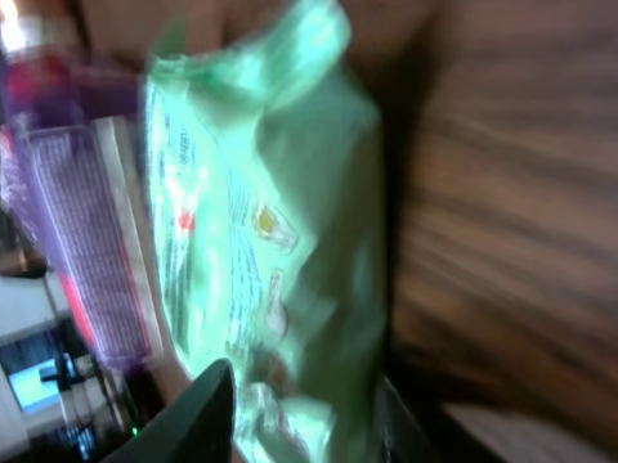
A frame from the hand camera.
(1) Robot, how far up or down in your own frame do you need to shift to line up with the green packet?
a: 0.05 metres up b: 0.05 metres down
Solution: a
